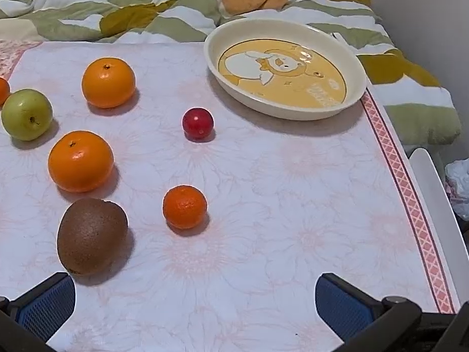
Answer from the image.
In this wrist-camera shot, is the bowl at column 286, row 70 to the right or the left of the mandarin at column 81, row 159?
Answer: Right
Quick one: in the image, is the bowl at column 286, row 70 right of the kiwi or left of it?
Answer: Right
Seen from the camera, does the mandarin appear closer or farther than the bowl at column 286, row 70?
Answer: Closer
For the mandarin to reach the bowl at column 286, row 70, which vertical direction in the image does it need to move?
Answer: Up
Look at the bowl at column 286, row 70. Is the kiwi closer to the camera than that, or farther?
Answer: Closer
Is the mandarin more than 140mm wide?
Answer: No
